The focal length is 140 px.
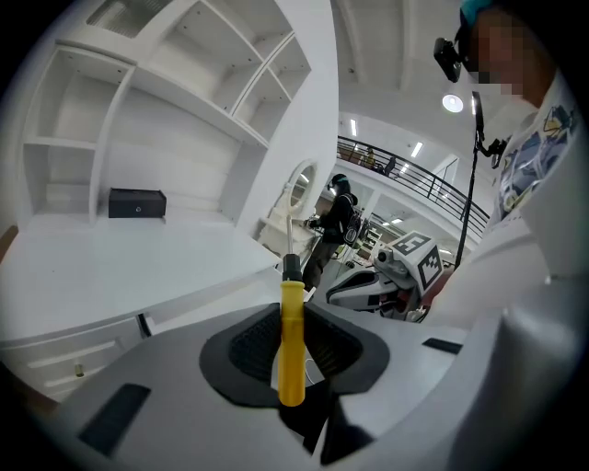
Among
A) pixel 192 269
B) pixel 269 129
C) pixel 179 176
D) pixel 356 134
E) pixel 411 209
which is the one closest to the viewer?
pixel 192 269

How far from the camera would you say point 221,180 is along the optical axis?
813 mm

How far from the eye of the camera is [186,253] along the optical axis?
15.57 inches

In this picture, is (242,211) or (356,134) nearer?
(242,211)

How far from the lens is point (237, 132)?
0.58m

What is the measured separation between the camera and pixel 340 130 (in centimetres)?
426.5

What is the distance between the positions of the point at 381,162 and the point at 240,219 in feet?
15.22

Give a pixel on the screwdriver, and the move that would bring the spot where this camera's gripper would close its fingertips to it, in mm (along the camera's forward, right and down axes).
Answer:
(291,341), offset (-9, -10, 37)

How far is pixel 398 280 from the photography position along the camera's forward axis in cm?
18.1

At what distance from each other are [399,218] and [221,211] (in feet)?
18.87

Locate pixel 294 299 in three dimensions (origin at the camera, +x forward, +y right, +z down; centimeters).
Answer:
(11.3, 0.0, 5.5)

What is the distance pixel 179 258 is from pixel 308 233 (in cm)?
149.2

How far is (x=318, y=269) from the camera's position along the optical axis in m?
1.62

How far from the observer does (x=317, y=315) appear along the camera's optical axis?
0.298 ft

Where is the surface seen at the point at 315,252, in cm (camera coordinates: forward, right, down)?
(163.0, 25.7, 20.4)

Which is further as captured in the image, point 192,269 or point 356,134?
point 356,134

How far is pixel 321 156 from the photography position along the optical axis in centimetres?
179.3

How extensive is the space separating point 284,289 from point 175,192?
0.83m
